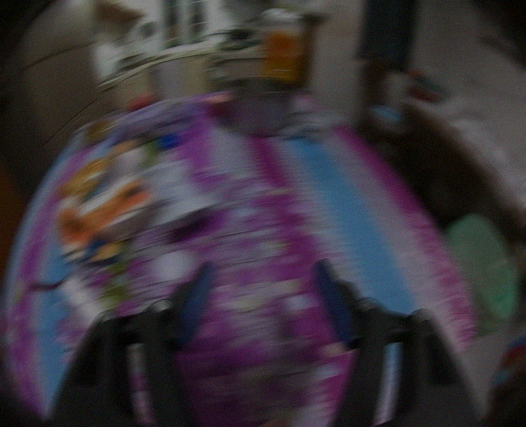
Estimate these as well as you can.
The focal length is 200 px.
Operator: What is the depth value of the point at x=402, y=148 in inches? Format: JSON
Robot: {"value_in": 41.9}
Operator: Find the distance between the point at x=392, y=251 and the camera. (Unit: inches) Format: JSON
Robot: {"value_in": 7.9}
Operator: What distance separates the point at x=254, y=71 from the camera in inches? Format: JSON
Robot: {"value_in": 47.6}
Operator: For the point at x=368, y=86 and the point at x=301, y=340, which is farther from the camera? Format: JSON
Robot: {"value": "point at x=368, y=86"}
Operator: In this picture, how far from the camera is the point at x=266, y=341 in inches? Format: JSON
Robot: {"value_in": 5.6}
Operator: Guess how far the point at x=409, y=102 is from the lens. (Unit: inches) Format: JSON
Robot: {"value_in": 29.8}
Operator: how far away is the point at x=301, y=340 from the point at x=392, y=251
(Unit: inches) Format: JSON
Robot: {"value_in": 5.8}
